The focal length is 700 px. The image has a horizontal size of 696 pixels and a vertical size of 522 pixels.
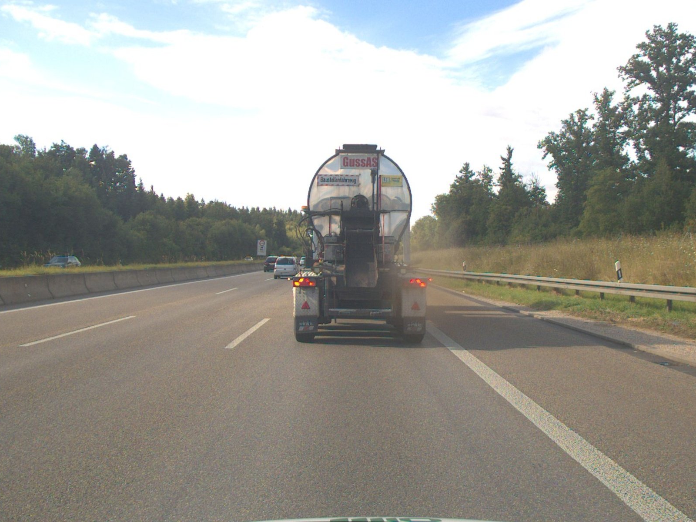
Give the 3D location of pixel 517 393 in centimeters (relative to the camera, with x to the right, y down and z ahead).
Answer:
(198, 147, 817)

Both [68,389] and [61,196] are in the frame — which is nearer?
[68,389]

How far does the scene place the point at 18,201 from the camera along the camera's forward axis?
6518 cm

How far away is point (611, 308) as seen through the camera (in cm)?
1898

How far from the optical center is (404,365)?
33.4 ft

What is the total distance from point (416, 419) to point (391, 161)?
7.15 m

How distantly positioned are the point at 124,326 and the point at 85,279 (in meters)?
13.7

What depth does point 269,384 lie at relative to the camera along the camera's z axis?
8.52 metres

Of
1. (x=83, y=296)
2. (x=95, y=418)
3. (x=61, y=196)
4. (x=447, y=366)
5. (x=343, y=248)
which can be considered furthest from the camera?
(x=61, y=196)

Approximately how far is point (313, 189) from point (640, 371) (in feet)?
21.1

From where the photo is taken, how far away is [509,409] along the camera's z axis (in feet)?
23.6

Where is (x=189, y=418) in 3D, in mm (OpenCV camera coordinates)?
(-1516, 1428, 6700)

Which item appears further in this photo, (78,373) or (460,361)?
(460,361)

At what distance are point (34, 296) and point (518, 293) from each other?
56.1 feet

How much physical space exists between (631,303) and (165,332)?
12187 millimetres

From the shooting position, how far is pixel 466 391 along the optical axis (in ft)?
27.1

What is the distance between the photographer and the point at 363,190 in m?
13.1

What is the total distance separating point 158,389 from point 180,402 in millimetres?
925

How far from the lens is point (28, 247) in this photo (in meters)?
72.0

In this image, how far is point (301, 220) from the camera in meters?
12.6

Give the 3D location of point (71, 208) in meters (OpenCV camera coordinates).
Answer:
(-30.63, -5.53, 77.89)

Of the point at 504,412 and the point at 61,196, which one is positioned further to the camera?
the point at 61,196

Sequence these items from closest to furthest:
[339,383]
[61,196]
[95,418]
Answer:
[95,418] → [339,383] → [61,196]
